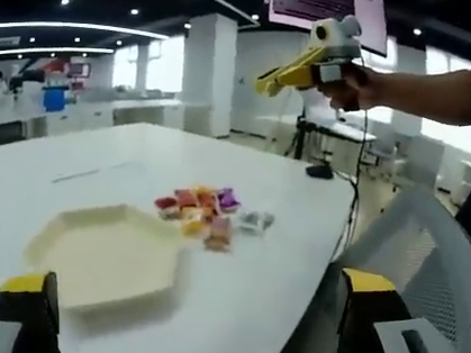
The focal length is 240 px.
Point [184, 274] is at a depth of 0.28 m.
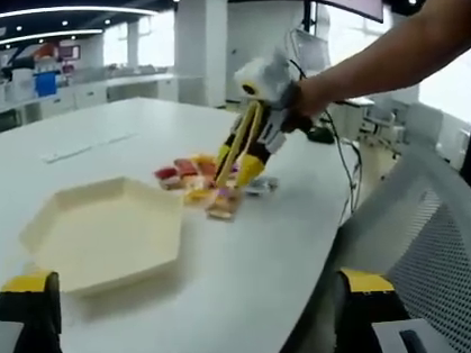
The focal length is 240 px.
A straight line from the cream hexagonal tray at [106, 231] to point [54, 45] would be 6.64 m long.
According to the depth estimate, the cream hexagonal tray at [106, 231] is 0.27 m from the camera.
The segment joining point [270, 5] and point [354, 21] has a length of 1.81 m.
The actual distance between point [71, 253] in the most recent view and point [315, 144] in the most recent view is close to 0.66 m.
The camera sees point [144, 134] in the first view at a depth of 1.06 m.
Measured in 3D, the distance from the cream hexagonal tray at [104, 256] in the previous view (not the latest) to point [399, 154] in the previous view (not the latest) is 4.44 m.
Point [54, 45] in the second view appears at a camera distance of 4.02 m.
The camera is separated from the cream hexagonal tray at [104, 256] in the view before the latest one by 0.27 m.
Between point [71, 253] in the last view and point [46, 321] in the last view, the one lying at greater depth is point [71, 253] in the last view.
